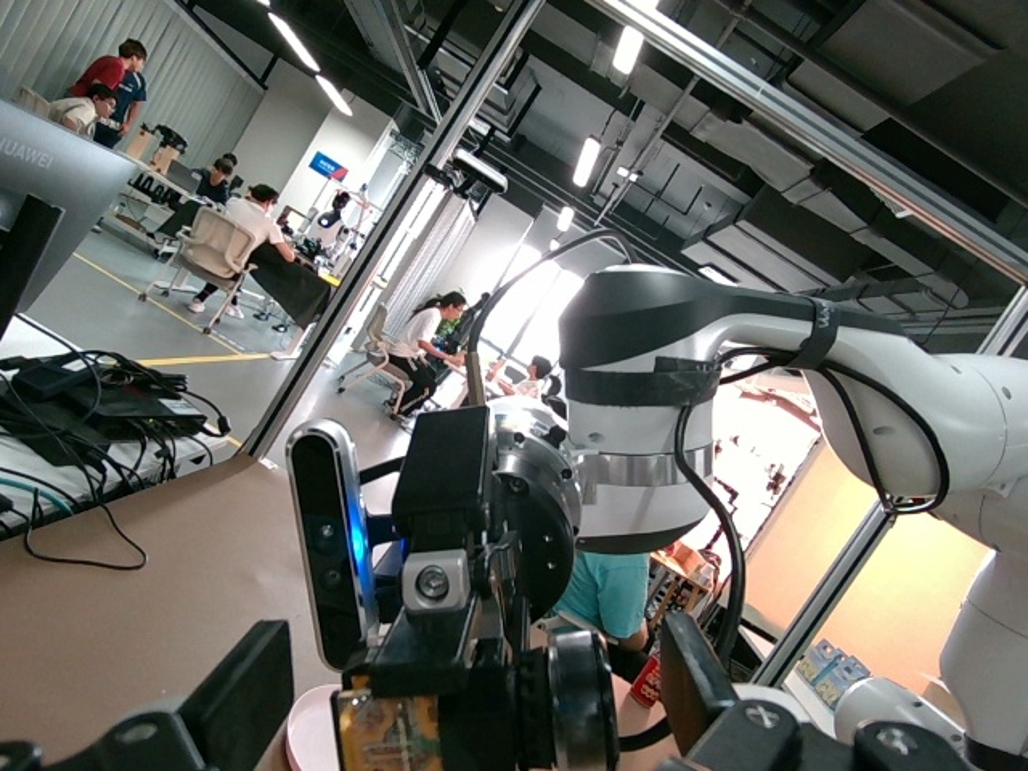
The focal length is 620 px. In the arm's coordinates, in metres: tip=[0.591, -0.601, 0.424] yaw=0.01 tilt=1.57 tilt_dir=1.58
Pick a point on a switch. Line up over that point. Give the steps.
Switch: pixel (394, 733)
Where the gripper would land: (469, 644)
Gap right in the picture ≈ -0.006 m
Gap up in the picture ≈ -0.008 m
Picture right, in the arm's axes = (cos(yaw), sin(yaw)) = (cos(0.01), sin(0.01)) = (1.000, 0.010)
Picture up, in the arm's axes = (-sin(yaw), cos(yaw)) = (-0.010, 1.000)
Move = gap right × picture right + gap up × picture up = -0.006 × (1.000, 0.010) + (-0.008) × (-0.010, 1.000) = (-0.006, -0.008) m
Goal = tip + move = (0.591, -0.601) + (-0.006, -0.008) = (0.585, -0.609) m
Length of the move = √((-0.006)² + (-0.008)²) = 0.010 m
Lined up before the move (within 0.02 m)? 0.010 < 0.02, so yes
